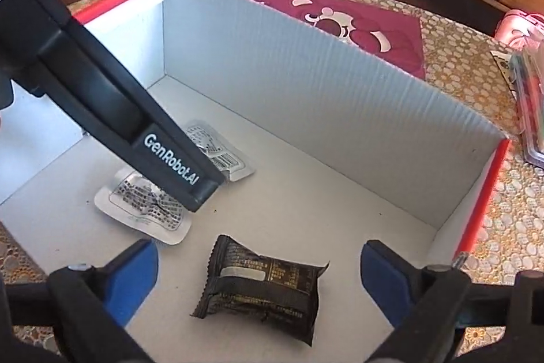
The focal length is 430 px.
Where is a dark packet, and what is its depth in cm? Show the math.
Position in the image: (272, 290)
Edges: (208, 275), (318, 303)
Apparent size = √((318 - 208)² + (303 - 275)²) = 114 px
Actual size ≈ 6.8 cm
Distance from the camera = focal length · actual size / apparent size = 430 · 6.8 / 114 = 25.6 cm
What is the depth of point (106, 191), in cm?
28.9
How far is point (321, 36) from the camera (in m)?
0.269
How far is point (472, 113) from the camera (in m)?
0.232
